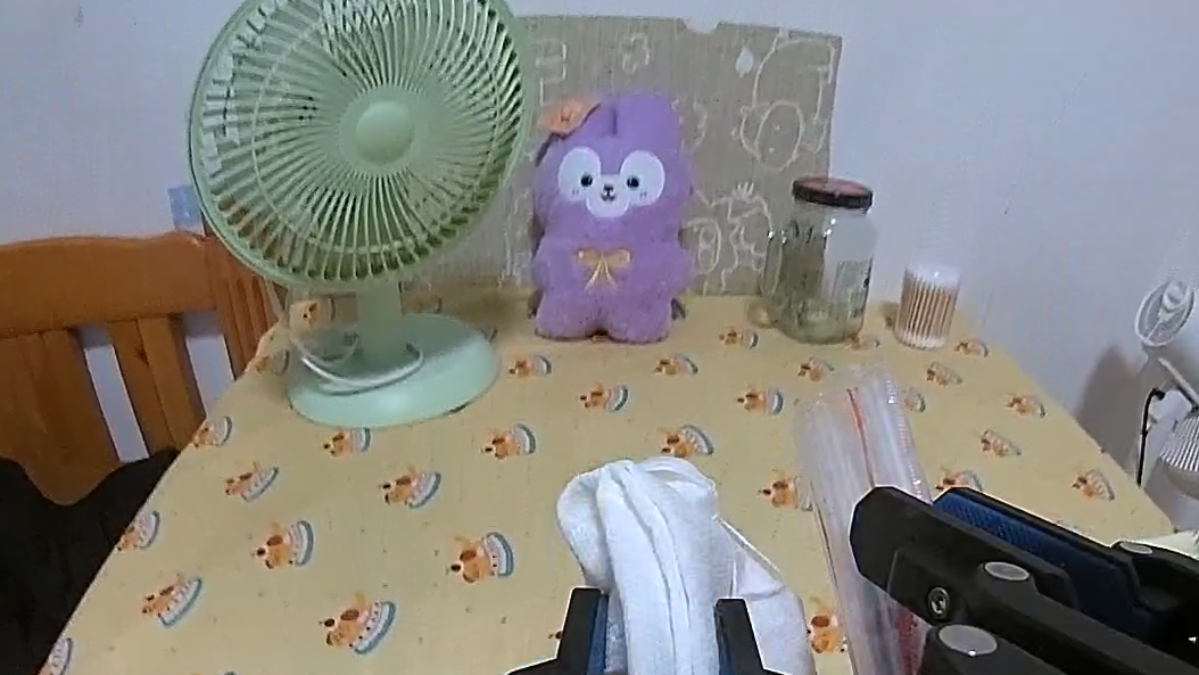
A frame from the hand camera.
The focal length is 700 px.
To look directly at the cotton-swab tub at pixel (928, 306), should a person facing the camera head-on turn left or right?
Left.

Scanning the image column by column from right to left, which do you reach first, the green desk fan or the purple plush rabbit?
The purple plush rabbit.

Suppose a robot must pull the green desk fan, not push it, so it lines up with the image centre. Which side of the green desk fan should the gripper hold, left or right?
Right.

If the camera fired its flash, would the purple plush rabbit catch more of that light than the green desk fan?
No.

